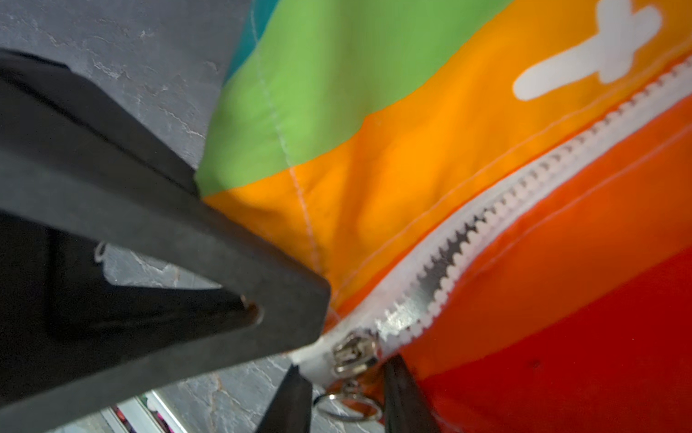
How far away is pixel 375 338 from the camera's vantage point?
82mm

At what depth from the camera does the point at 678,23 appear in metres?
0.07

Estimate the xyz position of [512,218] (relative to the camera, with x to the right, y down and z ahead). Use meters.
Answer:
(0.045, 0.000, 0.084)

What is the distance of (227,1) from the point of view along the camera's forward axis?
0.590 ft

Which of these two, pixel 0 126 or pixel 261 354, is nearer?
pixel 0 126

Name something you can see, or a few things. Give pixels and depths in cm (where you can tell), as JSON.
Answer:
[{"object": "thin wire ring", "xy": [347, 407]}, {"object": "zipper", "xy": [521, 193]}, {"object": "small metal slider", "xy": [355, 353], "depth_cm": 8.2}]

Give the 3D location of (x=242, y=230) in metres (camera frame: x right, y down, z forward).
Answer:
(-0.021, 0.002, 0.064)

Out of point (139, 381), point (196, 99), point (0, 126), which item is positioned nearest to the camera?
point (0, 126)

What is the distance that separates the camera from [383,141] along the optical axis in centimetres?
7.6

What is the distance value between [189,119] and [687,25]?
8.84 inches

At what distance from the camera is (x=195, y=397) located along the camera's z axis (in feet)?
0.69

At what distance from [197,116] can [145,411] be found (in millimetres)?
200

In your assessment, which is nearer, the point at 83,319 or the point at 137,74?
the point at 83,319

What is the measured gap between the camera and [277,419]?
0.235 ft

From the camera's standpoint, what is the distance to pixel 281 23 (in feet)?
0.21

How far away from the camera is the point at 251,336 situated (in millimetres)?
69

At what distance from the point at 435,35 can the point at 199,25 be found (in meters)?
0.18

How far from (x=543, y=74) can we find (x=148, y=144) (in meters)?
0.10
